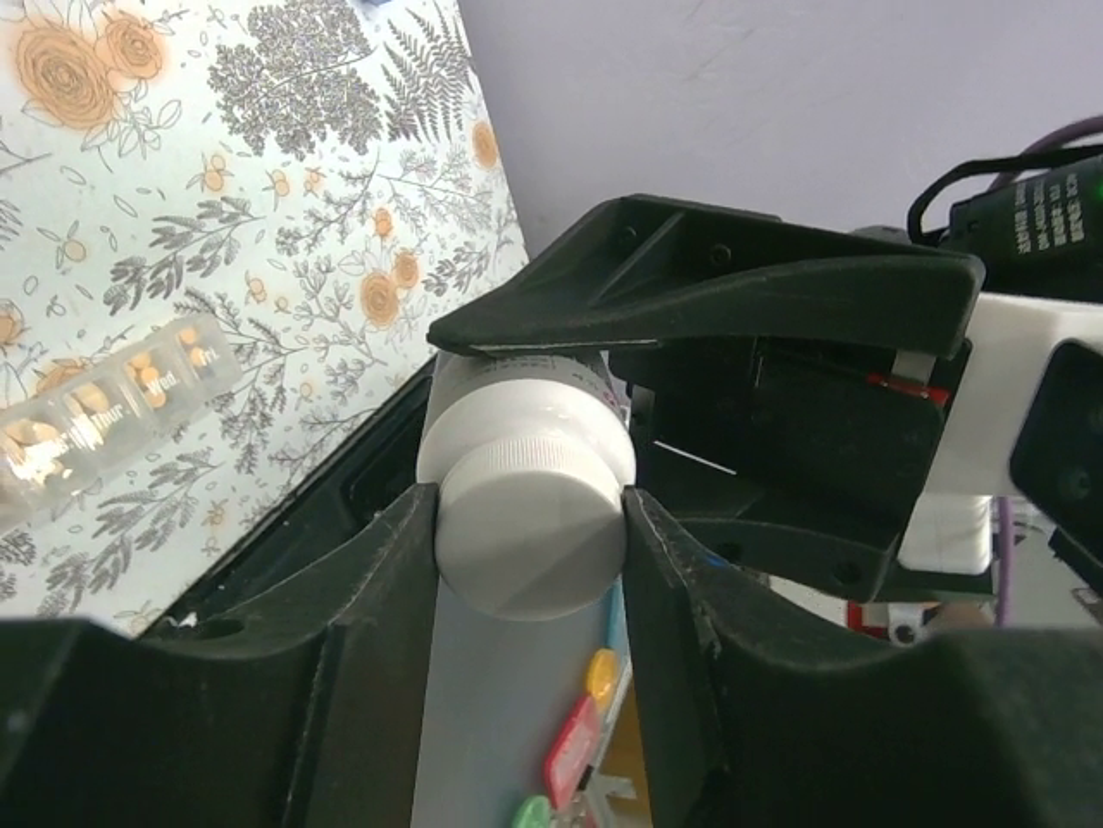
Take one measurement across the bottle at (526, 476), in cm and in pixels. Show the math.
Real span ~ 5.7 cm
Edge pixels: (526, 356), (526, 620)
Apparent span = 620 - 356 = 264 px
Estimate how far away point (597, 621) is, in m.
0.840
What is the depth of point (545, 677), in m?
0.713
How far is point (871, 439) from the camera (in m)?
0.182
